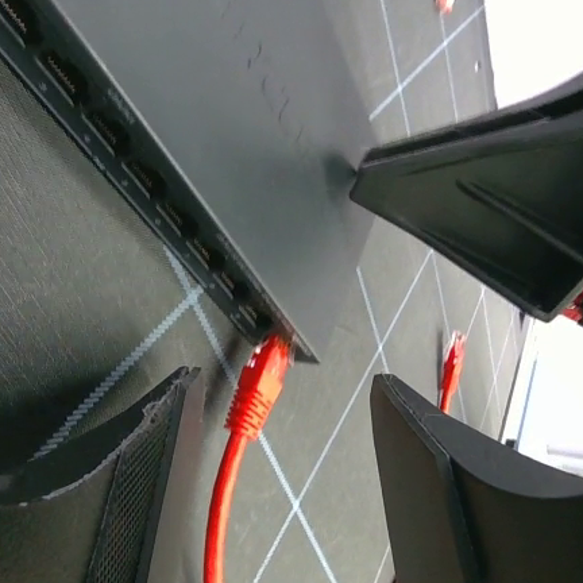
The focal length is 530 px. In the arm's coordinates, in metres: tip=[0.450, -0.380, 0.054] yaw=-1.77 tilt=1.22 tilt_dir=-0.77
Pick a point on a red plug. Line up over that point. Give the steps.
Red plug: at (262, 378)
Going straight down, the gripper lands at: (192, 371)
Gap right in the image: about 0.016 m
Gap up in the image: about -0.003 m
Image right, in the arm's axes = (cos(yaw), sin(yaw)) = (cos(-1.77), sin(-1.77)) = (-0.198, -0.980)
Image up, in the arm's axes = (-sin(yaw), cos(yaw)) = (0.980, -0.198)
Move = gap right * image right + gap up * image up = 0.016 * (-0.198, -0.980) + (-0.003) * (0.980, -0.198) = (-0.006, -0.015) m
New position = tip + move = (0.450, -0.380) + (-0.006, -0.015) = (0.444, -0.395) m
Length of the move = sqrt((-0.006)^2 + (-0.015)^2) = 0.016 m
Lined up before moving (within 0.02 m)? 0.016 < 0.02, so yes
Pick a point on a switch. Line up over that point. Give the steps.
Switch: at (203, 122)
Going straight down, the gripper lands at: (192, 371)
Gap right in the image: about -0.026 m, after correcting for the viewing angle (in raw pixels, the point is right of the landing spot)
Gap up in the image: about 0.065 m
Image right, in the arm's axes = (cos(yaw), sin(yaw)) = (cos(-1.77), sin(-1.77)) = (-0.198, -0.980)
Image up, in the arm's axes = (-sin(yaw), cos(yaw)) = (0.980, -0.198)
Move = gap right * image right + gap up * image up = -0.026 * (-0.198, -0.980) + 0.065 * (0.980, -0.198) = (0.069, 0.013) m
New position = tip + move = (0.450, -0.380) + (0.069, 0.013) = (0.519, -0.367) m
Length of the move = sqrt(0.069^2 + 0.013^2) = 0.070 m
Lined up before moving (within 0.02 m)? 0.070 >= 0.02, so no
